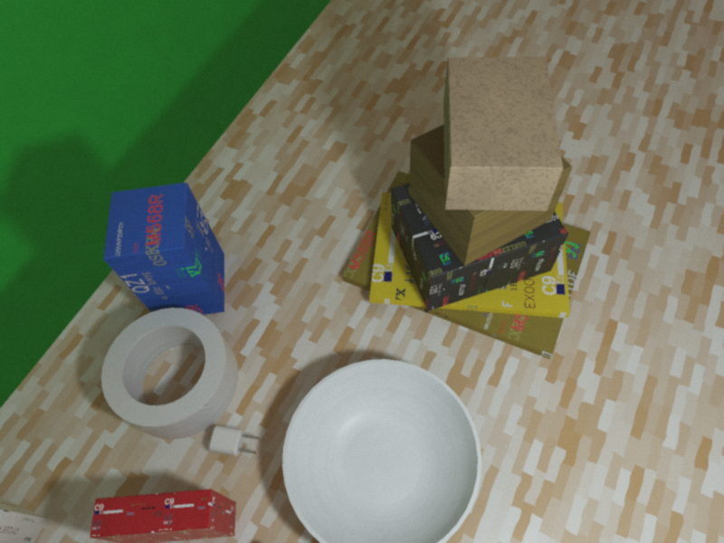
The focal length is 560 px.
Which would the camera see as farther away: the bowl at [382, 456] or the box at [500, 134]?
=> Checking the bowl at [382, 456] against the box at [500, 134], the farther from the camera turns out to be the bowl.
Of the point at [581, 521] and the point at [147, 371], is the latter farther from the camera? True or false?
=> true
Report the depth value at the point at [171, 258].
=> The camera sees the point at [171, 258] at a depth of 0.482 meters.
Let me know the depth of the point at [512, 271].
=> From where the picture was taken, the point at [512, 271] is about 0.528 meters away.
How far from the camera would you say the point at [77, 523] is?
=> The distance between the lens and the point at [77, 523] is 0.488 meters.
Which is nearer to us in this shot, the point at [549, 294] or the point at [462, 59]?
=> Comparing the point at [549, 294] with the point at [462, 59], the nearer to the camera is the point at [462, 59].
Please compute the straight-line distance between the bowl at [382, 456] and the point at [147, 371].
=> Straight-line distance, the bowl at [382, 456] to the point at [147, 371]: 0.245 meters.
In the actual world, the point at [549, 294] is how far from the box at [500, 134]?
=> Measured in 3D, the distance from the point at [549, 294] to the box at [500, 134] is 0.210 meters.
